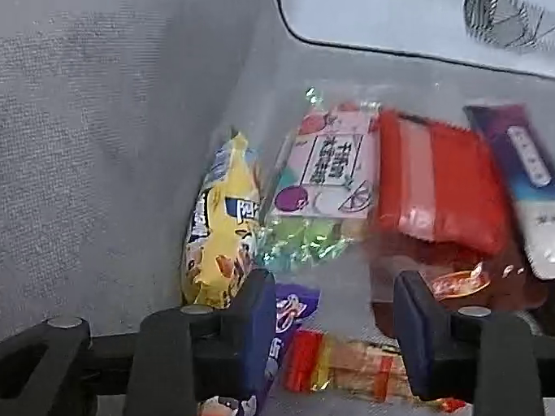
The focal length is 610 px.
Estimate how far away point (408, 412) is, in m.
0.227
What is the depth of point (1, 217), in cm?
14.6
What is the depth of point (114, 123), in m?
0.201
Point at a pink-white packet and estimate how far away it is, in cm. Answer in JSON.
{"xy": [327, 169], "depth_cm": 30.0}
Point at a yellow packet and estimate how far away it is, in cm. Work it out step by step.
Pixel: (221, 222)
Endpoints: (192, 214), (259, 226)
Apparent size = √((259 - 192)² + (226 - 214)²) = 68 px
Actual size ≈ 3.1 cm
Distance from the camera = focal length × actual size / apparent size = 610 × 3.1 / 68 = 27.8 cm
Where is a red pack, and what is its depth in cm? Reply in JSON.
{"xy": [436, 181], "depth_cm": 28.0}
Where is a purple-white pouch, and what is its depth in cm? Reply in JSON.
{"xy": [542, 197], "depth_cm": 28.7}
